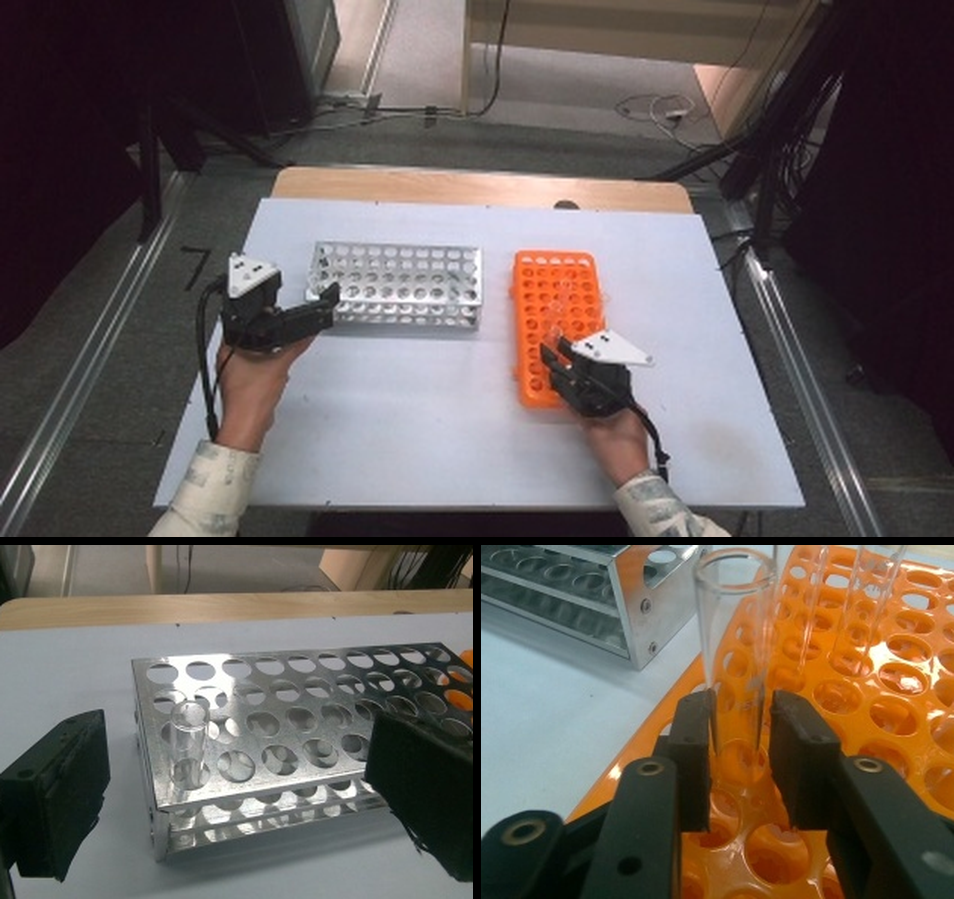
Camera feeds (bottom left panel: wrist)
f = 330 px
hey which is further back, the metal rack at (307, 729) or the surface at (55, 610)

The surface at (55, 610) is further away.

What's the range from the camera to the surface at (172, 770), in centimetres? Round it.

It's 15 centimetres away.

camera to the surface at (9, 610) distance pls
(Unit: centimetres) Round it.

Somewhere near 36 centimetres.

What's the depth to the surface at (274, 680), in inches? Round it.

Estimated at 8 inches.

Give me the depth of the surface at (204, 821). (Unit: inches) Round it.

7 inches.

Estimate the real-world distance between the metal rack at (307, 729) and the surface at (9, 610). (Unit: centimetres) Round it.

That's roughly 38 centimetres.

